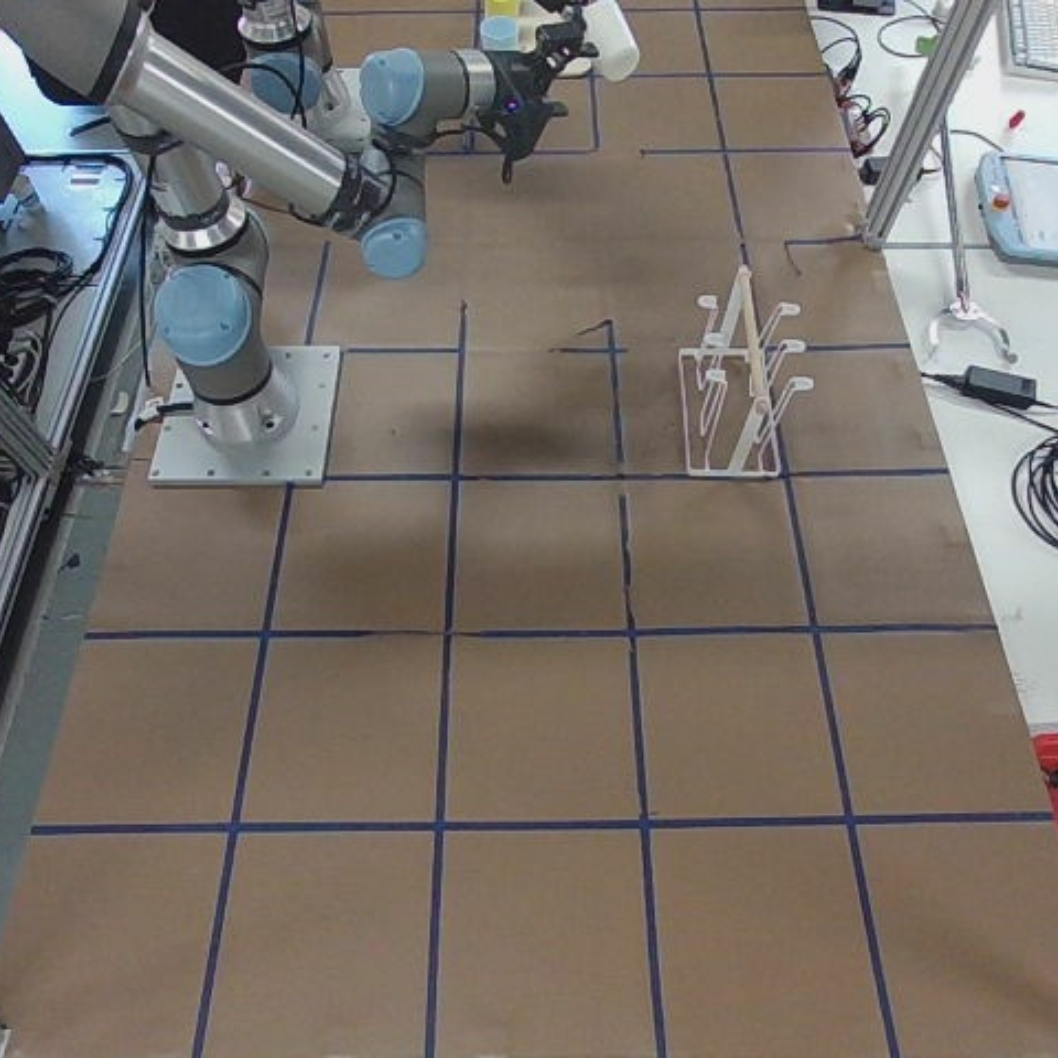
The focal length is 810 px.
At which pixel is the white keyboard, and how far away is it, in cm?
(1034, 40), 176.2 cm
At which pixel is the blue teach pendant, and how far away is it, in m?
(1039, 210), 1.513 m
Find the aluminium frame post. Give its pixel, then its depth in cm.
(955, 38), 110.4 cm
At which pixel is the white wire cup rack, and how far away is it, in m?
(741, 424), 1.072 m
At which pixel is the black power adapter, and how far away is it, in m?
(977, 378), 1.333 m
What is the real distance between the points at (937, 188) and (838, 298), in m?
0.442
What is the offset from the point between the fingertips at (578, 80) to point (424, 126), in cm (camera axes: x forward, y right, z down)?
-14.1, -19.1, 13.1
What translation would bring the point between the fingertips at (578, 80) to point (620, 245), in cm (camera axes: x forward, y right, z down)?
30.1, 8.9, 12.4
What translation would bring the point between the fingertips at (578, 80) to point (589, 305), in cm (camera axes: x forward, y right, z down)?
23.9, 3.2, 24.3
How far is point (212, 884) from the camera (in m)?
0.913
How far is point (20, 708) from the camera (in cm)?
183.4
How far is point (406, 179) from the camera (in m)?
0.958
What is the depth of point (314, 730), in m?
1.000
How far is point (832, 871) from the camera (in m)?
0.913
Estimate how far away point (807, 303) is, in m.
1.337
